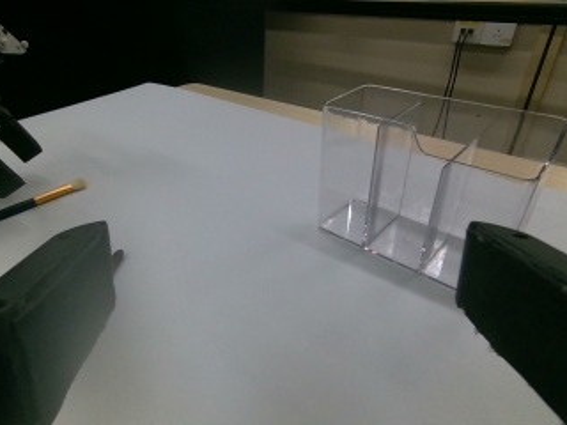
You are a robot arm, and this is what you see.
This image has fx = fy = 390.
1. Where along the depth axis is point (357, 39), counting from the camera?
Point (357, 39) sits 152.8 centimetres from the camera.
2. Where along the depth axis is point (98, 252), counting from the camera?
Point (98, 252) sits 7.7 centimetres from the camera.
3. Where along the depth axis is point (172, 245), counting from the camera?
Point (172, 245) sits 29.0 centimetres from the camera.
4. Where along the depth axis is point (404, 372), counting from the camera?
Point (404, 372) sits 20.2 centimetres from the camera.
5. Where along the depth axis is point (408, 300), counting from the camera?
Point (408, 300) sits 24.6 centimetres from the camera.
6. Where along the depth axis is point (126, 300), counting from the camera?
Point (126, 300) sits 24.2 centimetres from the camera.
